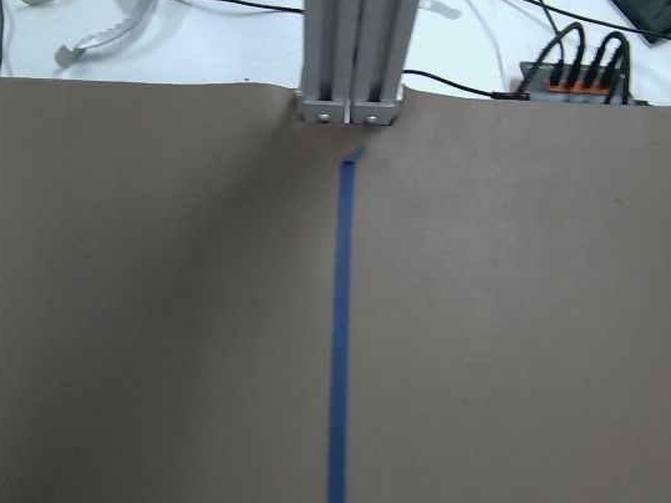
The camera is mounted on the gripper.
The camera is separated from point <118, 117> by 39.8 centimeters.
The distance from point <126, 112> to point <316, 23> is 16.0 centimeters.
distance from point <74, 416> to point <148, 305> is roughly 7.3 centimeters
